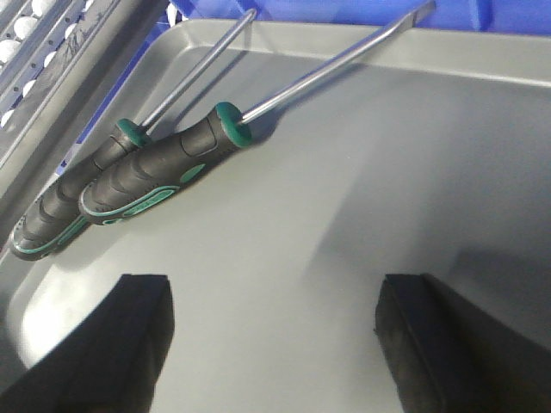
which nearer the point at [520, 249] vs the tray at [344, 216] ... the point at [520, 249]
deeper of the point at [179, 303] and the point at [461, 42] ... the point at [179, 303]
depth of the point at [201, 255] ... 22 centimeters
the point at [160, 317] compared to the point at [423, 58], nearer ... the point at [160, 317]
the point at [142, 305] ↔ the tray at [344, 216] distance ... 11 centimeters
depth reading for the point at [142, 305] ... 10 centimeters
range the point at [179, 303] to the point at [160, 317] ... 12 centimeters
